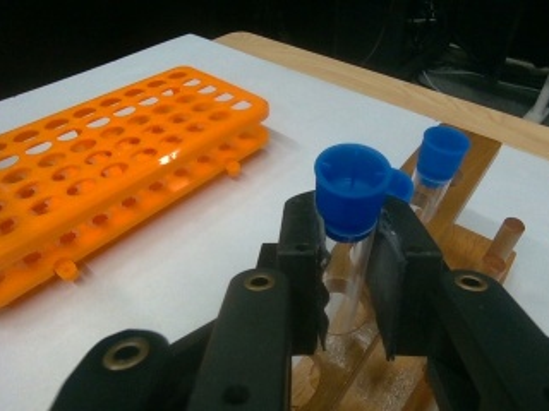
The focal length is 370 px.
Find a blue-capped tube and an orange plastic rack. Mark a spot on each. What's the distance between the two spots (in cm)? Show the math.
Blue-capped tube: at (445, 146), depth ≈ 13.1 cm
Orange plastic rack: at (55, 184), depth ≈ 23.6 cm
Offset across the image ≈ 20.8 cm
Depth offset = 23.6 - 13.1 = 10.5 cm
Straight-line distance = √(offset across the image² + depth offset²) = √(20.8² + 10.5²) = 23.3 cm
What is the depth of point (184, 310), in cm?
22.4
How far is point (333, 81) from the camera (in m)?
0.48
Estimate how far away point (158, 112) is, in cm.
30.9
